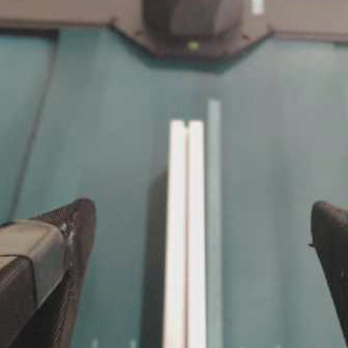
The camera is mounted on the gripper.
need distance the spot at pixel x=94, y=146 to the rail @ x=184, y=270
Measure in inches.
7.8 inches
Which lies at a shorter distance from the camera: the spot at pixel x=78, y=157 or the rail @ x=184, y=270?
the rail @ x=184, y=270
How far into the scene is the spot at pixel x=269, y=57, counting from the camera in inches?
32.3 inches
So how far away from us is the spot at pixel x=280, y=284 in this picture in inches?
22.9 inches
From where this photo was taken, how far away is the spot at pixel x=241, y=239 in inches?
24.4 inches
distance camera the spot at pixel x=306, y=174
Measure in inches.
26.9 inches
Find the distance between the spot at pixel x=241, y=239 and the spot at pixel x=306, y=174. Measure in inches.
4.5 inches
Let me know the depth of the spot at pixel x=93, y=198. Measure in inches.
25.5 inches
